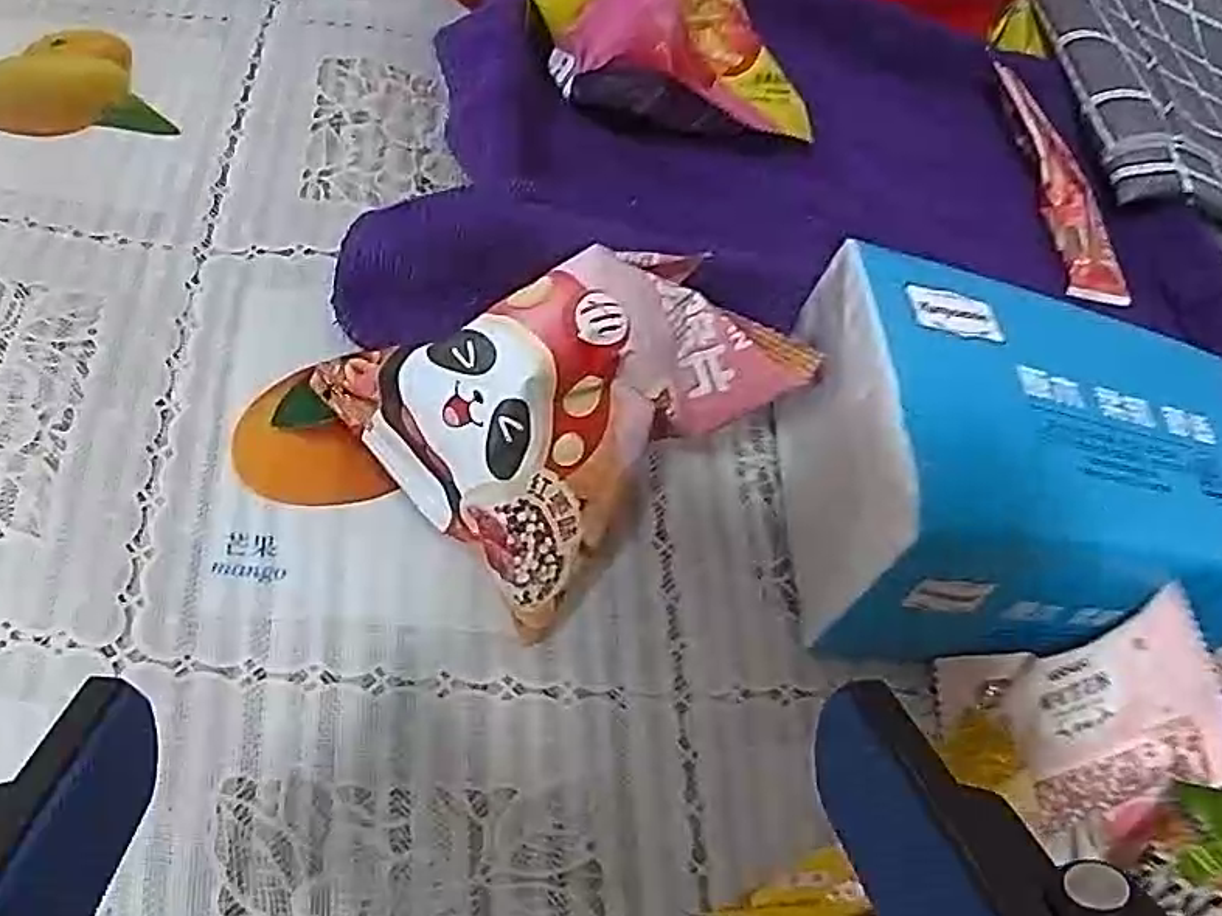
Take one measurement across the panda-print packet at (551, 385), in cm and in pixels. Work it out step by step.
Physical span: about 8.4 cm
Edges: (419, 511), (685, 259)
Span in pixels = sqrt((685 - 419)^2 + (511 - 259)^2) = 366 px
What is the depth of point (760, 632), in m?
0.22
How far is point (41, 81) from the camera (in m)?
0.28
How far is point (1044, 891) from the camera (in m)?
0.07
